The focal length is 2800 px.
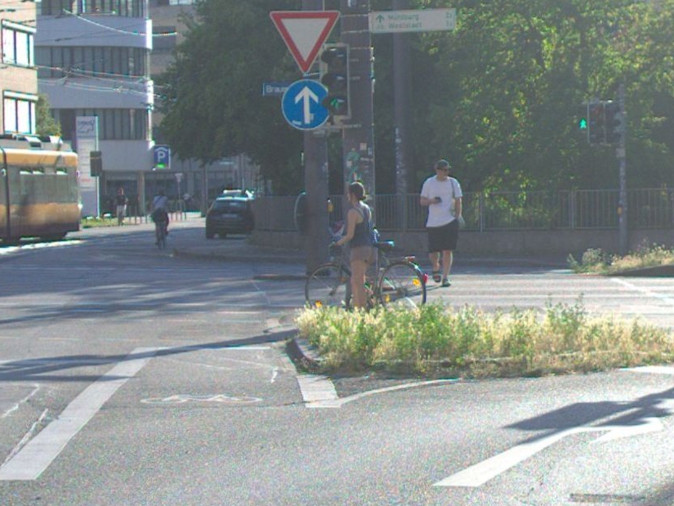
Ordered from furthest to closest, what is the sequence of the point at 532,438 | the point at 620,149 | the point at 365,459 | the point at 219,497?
the point at 620,149
the point at 532,438
the point at 365,459
the point at 219,497

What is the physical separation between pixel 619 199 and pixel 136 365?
35.3 meters

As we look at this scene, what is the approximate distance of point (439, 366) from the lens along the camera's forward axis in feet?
75.5

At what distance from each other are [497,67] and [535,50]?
1094 millimetres

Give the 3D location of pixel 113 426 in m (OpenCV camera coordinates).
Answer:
(-1.47, 1.13, 18.44)

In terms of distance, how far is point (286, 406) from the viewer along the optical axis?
66.3ft

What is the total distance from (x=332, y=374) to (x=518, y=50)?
124 feet

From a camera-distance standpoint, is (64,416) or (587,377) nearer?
(64,416)

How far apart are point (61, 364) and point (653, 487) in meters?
11.4

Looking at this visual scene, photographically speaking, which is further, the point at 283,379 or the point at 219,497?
the point at 283,379

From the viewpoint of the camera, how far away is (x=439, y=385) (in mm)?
22061

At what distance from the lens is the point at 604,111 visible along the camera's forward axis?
188ft

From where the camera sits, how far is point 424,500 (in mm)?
14085

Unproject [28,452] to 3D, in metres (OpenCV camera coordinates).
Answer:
(-1.83, 1.17, 16.62)

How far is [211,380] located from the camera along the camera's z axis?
74.5 feet

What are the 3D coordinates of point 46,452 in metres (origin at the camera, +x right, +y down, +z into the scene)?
(-1.73, 1.18, 16.70)

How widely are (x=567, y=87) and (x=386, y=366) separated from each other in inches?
1486

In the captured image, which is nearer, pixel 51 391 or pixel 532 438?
pixel 532 438

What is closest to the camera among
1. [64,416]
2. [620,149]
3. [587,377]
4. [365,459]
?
[365,459]

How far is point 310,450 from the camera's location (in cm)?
1670

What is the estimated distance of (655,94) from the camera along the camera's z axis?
60235 mm

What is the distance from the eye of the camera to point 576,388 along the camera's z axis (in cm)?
2159

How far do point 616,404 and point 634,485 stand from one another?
534 centimetres
